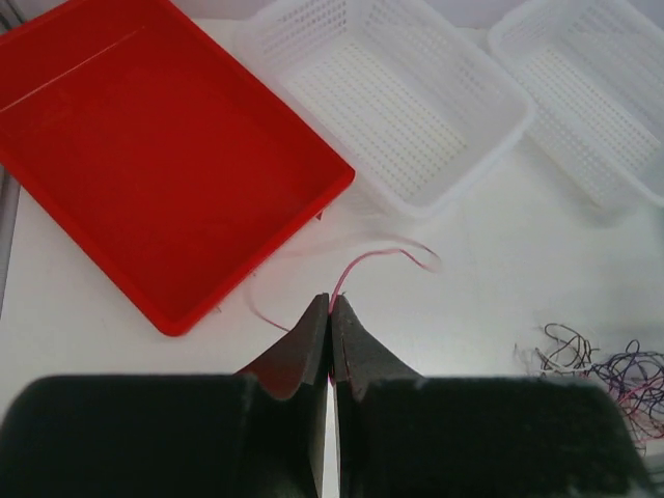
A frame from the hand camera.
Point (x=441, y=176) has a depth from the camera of 59.9 cm.
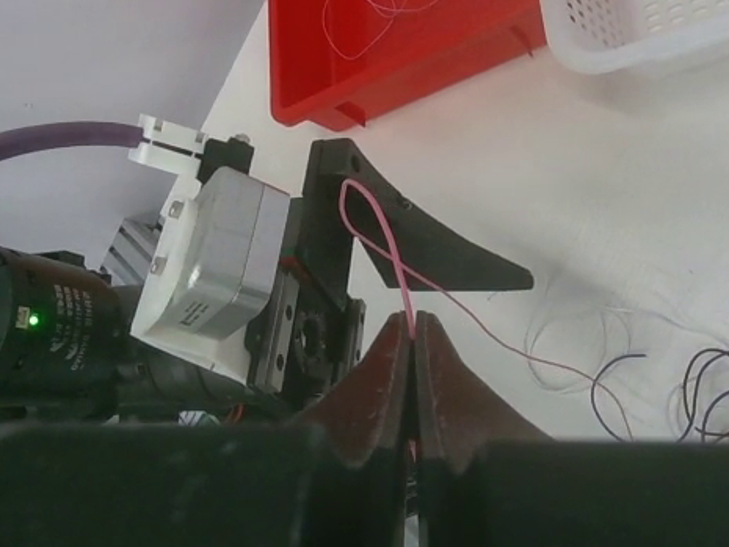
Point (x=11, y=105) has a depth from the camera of 68.4 cm.
